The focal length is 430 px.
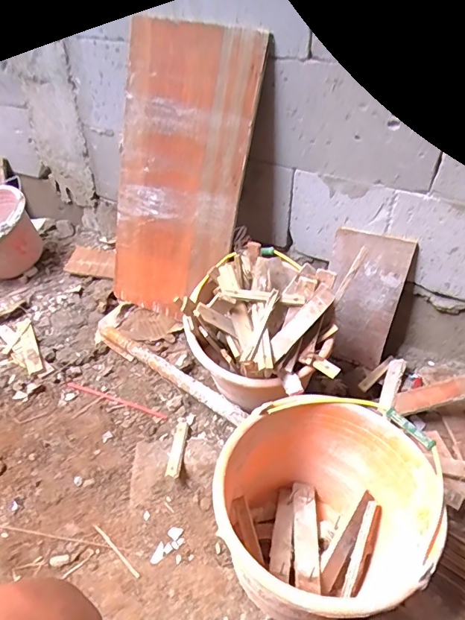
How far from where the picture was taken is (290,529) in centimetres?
70.9

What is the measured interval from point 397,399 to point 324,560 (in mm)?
388

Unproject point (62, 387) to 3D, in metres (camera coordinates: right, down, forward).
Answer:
(-0.398, 0.180, 1.005)

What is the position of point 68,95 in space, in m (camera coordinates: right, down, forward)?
(-0.439, -0.574, 1.149)

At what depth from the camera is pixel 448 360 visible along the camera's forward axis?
40.45 inches

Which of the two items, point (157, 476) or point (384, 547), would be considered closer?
point (384, 547)

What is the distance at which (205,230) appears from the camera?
0.974 metres

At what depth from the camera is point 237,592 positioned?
67.8 cm

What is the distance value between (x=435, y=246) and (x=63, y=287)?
976 millimetres

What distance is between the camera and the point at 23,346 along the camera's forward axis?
3.453 ft

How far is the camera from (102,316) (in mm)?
1166

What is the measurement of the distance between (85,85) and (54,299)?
0.565m

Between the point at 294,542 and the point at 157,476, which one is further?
the point at 157,476

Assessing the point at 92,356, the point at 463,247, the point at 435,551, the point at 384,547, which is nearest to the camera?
the point at 435,551

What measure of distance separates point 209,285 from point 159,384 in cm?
27.2

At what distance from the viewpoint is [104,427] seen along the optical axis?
91.6cm

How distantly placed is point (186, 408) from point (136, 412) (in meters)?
0.110

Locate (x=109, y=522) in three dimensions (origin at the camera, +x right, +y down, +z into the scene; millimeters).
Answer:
(-220, 382, 773)

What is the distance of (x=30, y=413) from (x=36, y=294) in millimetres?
401

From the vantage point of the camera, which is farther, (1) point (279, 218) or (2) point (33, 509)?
(1) point (279, 218)

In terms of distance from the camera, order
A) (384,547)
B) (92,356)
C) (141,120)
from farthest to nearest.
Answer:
1. (92,356)
2. (141,120)
3. (384,547)

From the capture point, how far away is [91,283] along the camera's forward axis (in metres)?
1.251

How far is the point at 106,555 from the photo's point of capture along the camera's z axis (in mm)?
724
